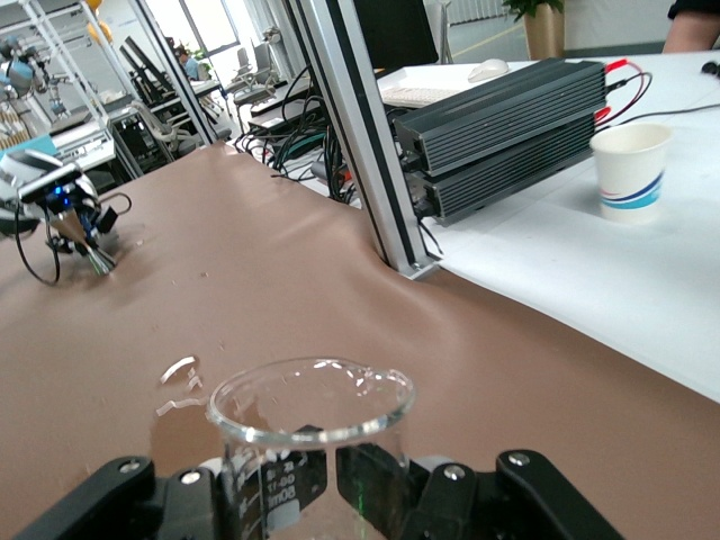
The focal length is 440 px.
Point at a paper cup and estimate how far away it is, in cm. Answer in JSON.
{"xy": [631, 172], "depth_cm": 41.5}
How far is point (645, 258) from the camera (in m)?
0.403
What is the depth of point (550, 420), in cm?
29.2
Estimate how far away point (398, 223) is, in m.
0.452
